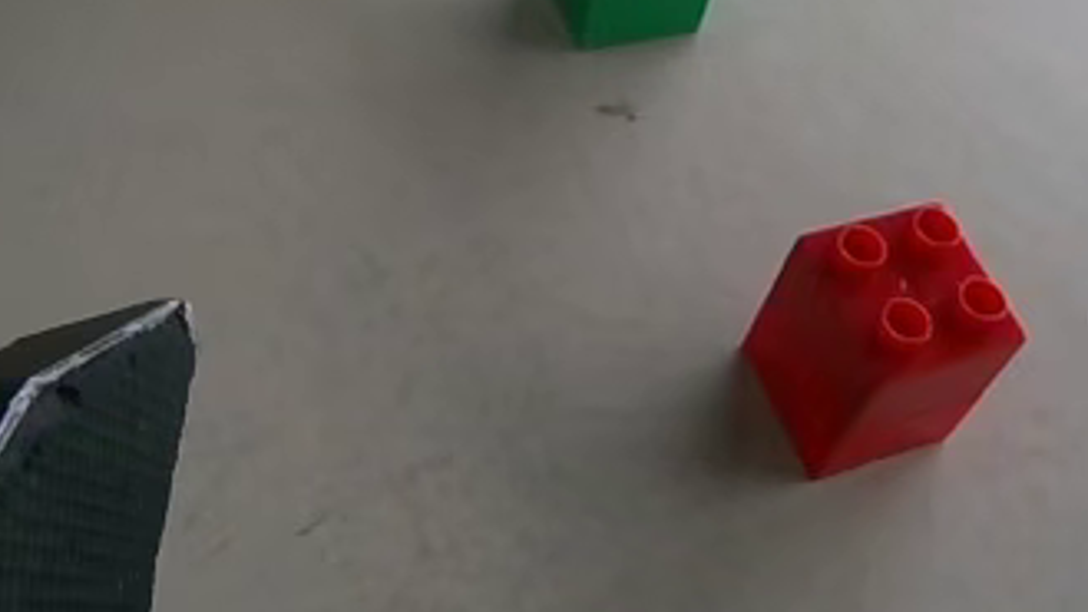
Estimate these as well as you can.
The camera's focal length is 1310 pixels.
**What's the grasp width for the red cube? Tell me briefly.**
Approximately 44 mm.

